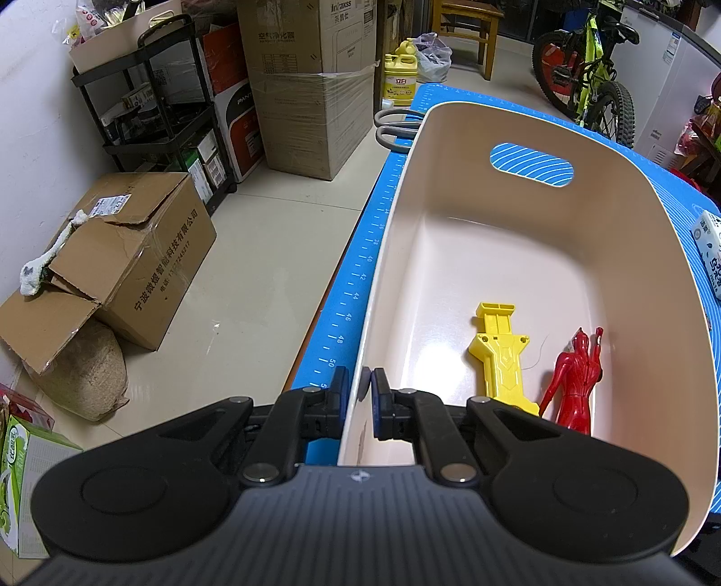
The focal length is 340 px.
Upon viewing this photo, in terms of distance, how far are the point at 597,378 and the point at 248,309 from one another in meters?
0.739

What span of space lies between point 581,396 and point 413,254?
0.178 metres

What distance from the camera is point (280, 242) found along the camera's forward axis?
89.8 cm

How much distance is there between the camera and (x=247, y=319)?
0.774 meters

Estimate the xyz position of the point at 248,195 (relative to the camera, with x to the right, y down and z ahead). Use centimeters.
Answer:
(-36.3, -31.7, 100.3)

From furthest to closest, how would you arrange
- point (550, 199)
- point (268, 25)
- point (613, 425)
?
point (268, 25)
point (550, 199)
point (613, 425)

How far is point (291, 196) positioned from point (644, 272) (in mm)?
956

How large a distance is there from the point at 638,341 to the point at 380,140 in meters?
0.342

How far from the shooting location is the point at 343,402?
0.369ft

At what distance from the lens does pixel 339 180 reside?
3.385 feet

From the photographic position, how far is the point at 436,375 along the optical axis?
0.233m

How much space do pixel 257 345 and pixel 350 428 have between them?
678 millimetres

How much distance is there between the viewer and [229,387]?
68.6cm

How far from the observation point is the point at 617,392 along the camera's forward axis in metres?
0.202

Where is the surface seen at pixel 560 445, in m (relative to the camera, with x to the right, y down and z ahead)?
(0.045, 0.034, 0.061)

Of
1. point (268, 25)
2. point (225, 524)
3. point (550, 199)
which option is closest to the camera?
point (225, 524)

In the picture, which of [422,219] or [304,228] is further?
[304,228]

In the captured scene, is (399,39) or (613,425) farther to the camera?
(399,39)

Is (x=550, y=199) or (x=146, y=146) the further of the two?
(x=146, y=146)

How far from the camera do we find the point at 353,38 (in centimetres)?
74.8

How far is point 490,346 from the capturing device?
221 millimetres

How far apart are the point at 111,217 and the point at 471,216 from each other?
2.587 ft

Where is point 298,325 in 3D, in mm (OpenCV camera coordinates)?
(-147, 71, 770)
